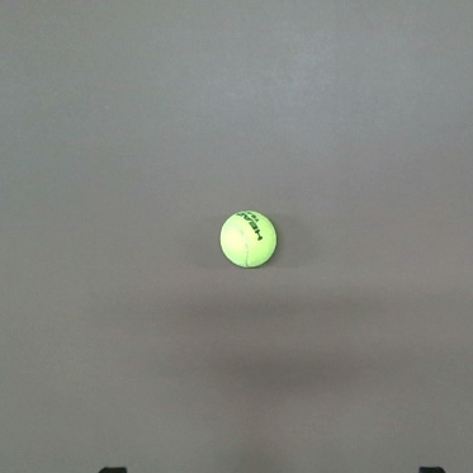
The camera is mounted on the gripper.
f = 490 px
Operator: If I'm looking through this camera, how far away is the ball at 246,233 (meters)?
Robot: ~0.56 m.
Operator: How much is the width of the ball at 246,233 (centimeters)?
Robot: ~6 cm.
